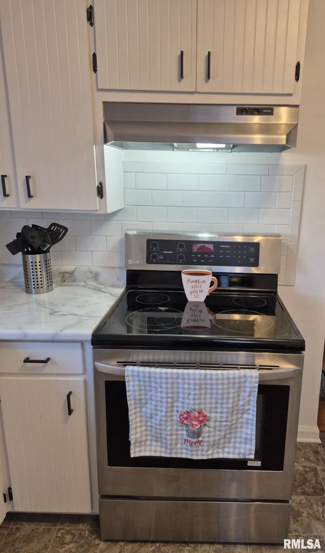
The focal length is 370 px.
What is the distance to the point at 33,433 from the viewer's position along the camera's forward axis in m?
1.45

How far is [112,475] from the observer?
4.71 feet

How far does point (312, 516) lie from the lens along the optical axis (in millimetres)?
1636

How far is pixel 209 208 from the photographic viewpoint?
1849mm

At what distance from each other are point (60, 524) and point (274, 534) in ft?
2.98

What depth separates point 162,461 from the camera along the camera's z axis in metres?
1.41

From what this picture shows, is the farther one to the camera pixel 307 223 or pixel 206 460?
pixel 307 223

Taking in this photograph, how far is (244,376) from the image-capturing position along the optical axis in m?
1.26

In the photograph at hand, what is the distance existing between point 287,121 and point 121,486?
5.14 feet

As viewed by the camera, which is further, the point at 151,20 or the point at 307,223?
the point at 307,223

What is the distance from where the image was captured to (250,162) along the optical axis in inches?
70.4

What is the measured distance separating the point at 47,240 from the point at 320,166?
1.35 metres

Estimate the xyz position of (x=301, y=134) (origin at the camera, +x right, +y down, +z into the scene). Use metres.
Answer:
(0.66, -0.68, 1.75)

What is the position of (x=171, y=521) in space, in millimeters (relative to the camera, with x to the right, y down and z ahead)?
(38, 990, 1488)

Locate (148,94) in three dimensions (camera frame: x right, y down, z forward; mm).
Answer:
(-57, -717, 1451)

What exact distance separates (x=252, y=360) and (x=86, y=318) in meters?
0.65

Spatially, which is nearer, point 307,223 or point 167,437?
point 167,437

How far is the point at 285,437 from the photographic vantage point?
4.46ft

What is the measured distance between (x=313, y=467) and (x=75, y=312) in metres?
1.47

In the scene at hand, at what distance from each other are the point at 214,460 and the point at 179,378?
15.6 inches

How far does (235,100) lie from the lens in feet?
4.72
